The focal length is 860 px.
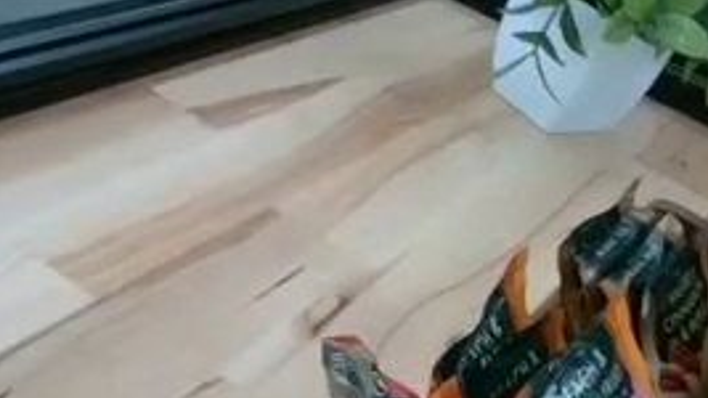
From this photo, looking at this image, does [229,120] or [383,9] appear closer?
[229,120]

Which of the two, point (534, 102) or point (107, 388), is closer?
point (107, 388)

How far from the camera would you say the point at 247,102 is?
1.297ft

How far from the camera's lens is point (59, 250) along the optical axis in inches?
10.60

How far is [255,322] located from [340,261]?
5.2 centimetres

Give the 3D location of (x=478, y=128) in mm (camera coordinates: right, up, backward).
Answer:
(62, 34, -446)

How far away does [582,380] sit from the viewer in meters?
0.18

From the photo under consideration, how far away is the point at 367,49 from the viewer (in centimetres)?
49.1

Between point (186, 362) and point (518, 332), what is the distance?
10.2 cm

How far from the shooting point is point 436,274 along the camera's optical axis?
32.3 centimetres

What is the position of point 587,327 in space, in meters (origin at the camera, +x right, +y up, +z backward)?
(0.053, -0.030, -0.198)

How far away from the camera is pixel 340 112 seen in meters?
0.41

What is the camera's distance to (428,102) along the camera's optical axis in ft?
1.50

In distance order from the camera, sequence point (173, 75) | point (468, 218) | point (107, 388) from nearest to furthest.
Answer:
point (107, 388) → point (468, 218) → point (173, 75)

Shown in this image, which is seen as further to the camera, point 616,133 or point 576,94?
point 616,133

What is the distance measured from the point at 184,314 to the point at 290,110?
15.9 cm

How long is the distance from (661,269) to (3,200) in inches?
8.10

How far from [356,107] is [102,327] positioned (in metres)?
0.21

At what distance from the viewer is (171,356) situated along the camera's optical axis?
0.802 ft

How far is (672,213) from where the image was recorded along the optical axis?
0.27 meters

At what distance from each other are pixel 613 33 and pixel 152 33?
20.1 cm

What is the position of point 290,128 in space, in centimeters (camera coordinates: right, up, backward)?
(-2.9, 3.0, -38.5)

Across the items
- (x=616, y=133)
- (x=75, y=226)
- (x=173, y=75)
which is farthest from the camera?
(x=616, y=133)
